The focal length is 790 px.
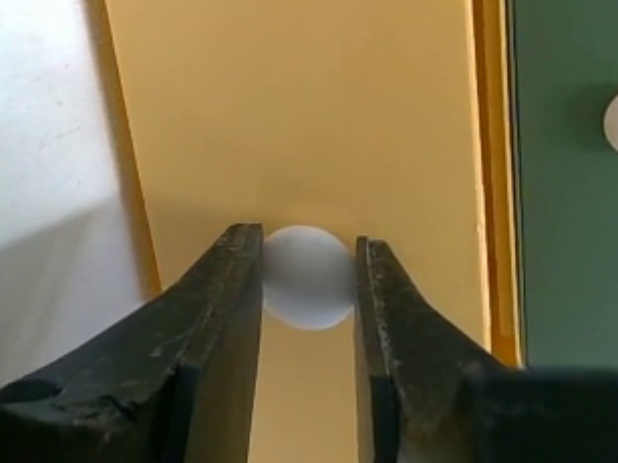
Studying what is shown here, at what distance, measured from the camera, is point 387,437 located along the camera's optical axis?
0.255 feet

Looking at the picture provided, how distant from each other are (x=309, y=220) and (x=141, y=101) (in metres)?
0.04

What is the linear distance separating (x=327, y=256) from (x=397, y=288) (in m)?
0.04

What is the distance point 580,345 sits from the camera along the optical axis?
263 millimetres

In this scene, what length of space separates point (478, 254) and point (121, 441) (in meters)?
0.10

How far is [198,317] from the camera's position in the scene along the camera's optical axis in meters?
0.10

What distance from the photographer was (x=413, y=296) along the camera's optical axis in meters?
0.11

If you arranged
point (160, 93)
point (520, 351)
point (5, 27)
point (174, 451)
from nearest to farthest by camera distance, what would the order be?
1. point (174, 451)
2. point (5, 27)
3. point (160, 93)
4. point (520, 351)

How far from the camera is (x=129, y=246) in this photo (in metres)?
0.17

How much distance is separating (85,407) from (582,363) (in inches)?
8.94

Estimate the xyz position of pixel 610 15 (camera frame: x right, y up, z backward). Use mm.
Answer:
(85, 61, -216)

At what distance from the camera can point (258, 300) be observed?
157 mm

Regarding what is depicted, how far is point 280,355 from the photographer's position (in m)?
0.17

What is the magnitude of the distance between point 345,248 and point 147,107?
47mm

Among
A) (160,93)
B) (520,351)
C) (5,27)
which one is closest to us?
(5,27)

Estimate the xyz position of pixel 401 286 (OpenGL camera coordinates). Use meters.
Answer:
(0.013, -0.008, -0.115)

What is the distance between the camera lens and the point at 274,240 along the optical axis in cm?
15.4

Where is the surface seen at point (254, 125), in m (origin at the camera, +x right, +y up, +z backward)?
(-0.010, 0.020, -0.149)

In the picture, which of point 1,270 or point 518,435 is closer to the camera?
point 518,435

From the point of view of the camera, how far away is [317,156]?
14.8cm

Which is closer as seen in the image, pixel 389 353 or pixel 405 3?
pixel 389 353
